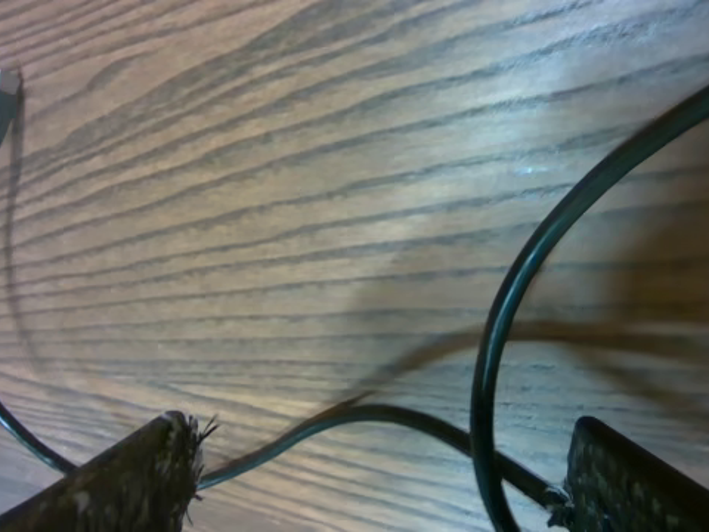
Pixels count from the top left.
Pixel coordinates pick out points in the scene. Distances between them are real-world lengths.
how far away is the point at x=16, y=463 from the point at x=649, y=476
31.8 cm
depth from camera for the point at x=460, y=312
13.1 cm
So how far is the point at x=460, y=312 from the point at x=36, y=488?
27.0 cm
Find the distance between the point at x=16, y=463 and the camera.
27.5 cm
